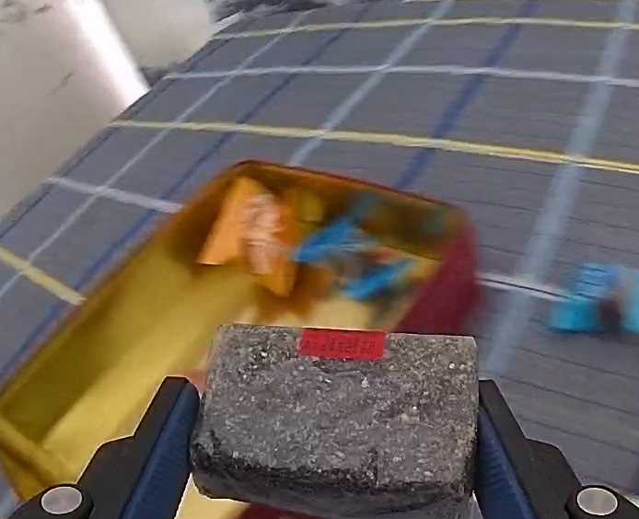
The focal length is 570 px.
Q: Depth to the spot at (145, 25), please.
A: about 40.6in
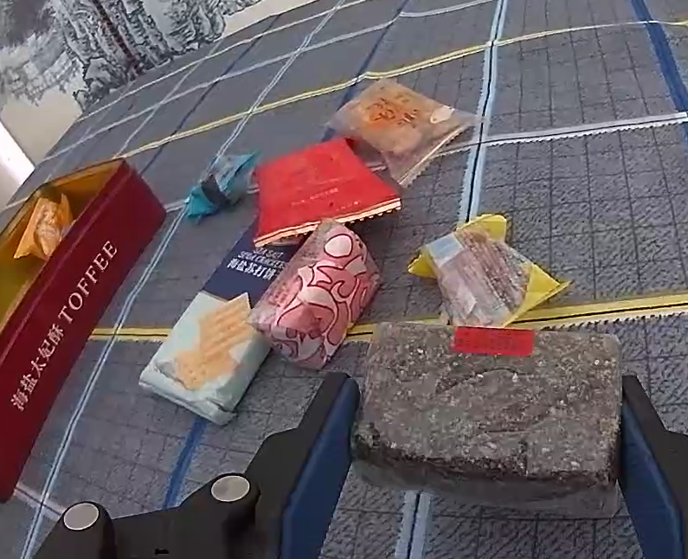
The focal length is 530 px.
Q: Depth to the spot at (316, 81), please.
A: about 16.2in
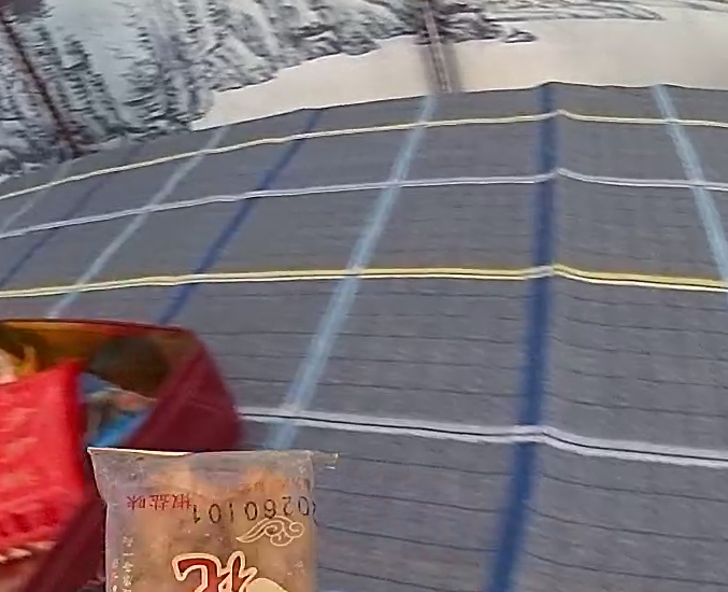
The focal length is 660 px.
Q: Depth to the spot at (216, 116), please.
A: about 31.1in
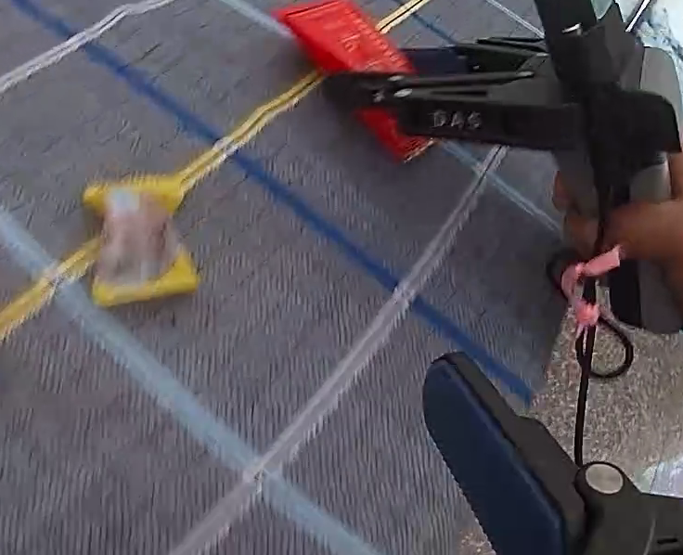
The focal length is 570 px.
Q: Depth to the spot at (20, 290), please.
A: about 7.8in
